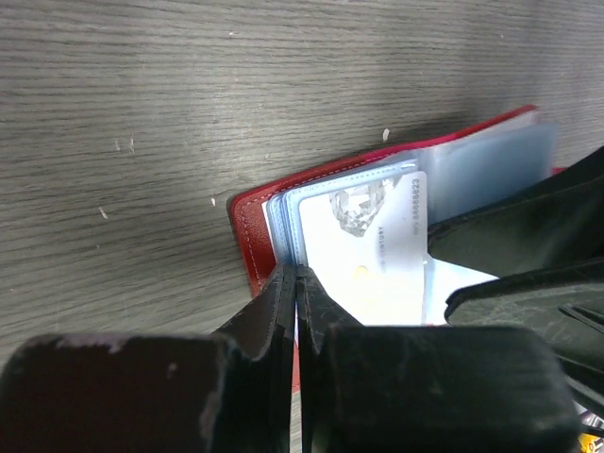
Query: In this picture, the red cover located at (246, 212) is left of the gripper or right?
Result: left
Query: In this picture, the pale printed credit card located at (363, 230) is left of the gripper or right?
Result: right
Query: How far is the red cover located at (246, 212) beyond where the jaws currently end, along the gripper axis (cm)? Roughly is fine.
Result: 1 centimeter
